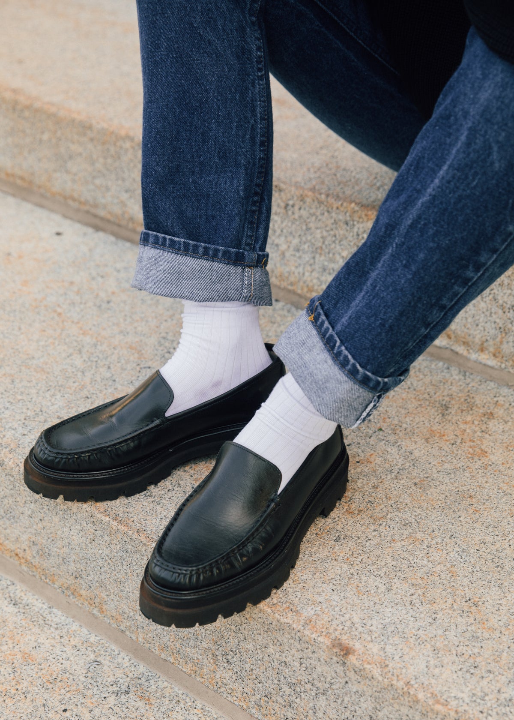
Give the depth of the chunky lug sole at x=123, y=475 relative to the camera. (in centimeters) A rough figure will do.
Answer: approx. 95 cm
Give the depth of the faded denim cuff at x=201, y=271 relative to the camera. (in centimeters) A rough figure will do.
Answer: approx. 93 cm
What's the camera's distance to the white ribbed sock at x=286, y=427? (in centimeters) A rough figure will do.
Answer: approx. 88 cm
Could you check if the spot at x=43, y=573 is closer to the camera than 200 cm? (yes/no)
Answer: yes
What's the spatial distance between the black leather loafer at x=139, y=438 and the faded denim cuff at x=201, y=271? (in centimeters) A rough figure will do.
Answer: approx. 17 cm
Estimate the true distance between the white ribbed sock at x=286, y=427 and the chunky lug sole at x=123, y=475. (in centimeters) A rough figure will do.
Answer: approx. 18 cm
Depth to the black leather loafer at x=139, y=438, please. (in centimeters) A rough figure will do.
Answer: approx. 94 cm
